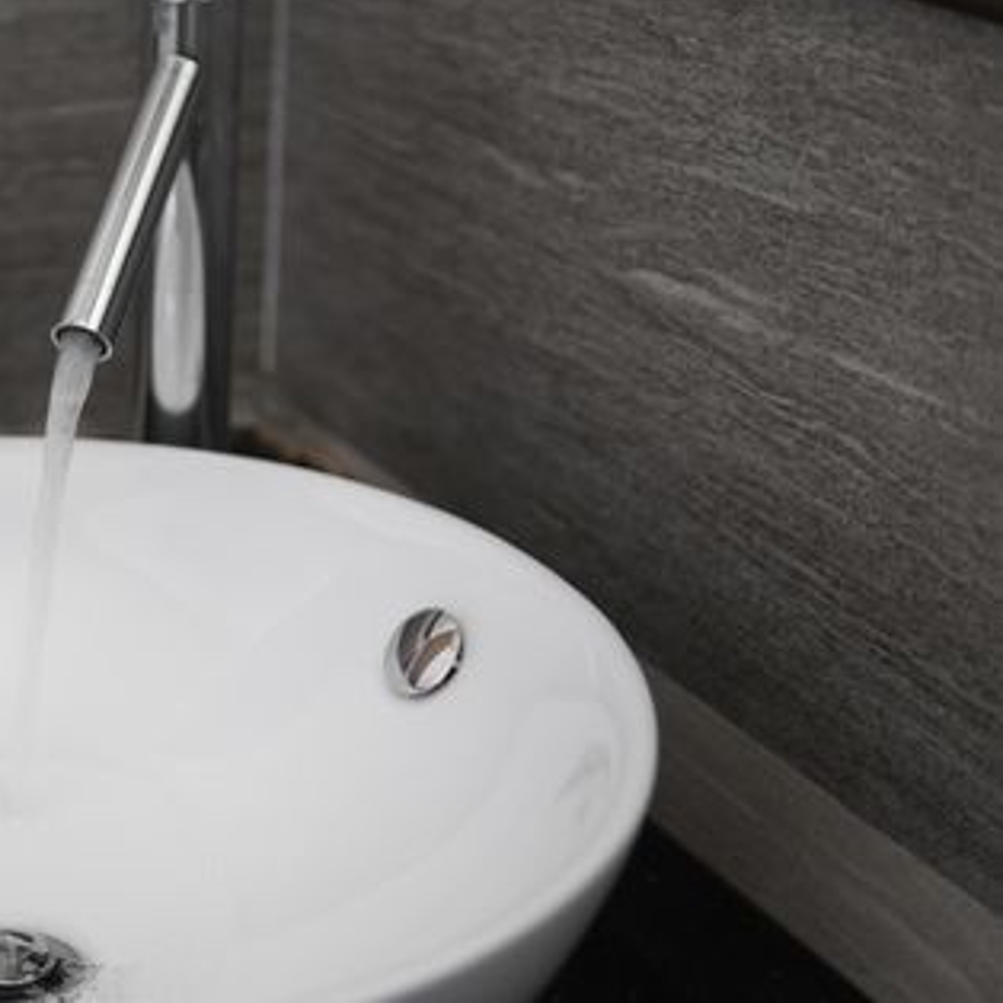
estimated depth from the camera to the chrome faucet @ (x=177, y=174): 63.5 in
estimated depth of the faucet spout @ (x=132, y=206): 61.2 in
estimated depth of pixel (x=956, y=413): 57.2 in
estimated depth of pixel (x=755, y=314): 61.2 in
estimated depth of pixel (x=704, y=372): 62.6 in
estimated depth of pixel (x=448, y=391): 70.6 in
